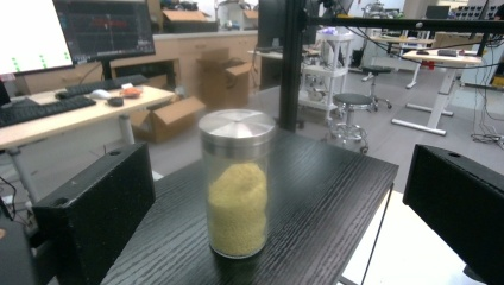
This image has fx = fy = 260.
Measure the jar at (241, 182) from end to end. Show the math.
Actual size ≈ 10.7 cm
Endpoints: (235, 110), (248, 255)
Size in the image = sqrt((248 - 235)^2 + (255 - 110)^2) = 146 px
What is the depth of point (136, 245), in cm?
20.3
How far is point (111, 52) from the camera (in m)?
1.45
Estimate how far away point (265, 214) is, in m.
0.19
